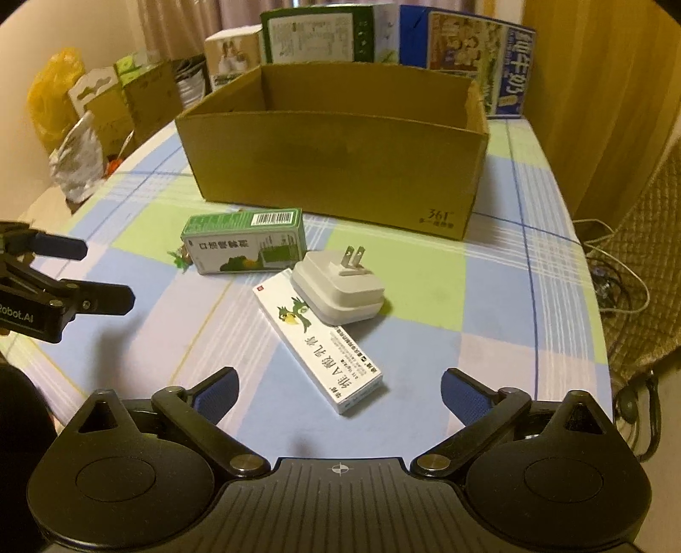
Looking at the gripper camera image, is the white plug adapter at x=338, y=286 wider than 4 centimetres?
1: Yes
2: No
1
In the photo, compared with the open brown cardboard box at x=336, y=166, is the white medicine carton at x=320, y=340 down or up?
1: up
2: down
2
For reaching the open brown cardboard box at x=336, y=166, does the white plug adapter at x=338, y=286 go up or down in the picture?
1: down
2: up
2
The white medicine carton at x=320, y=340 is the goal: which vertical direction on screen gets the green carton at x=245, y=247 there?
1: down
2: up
1
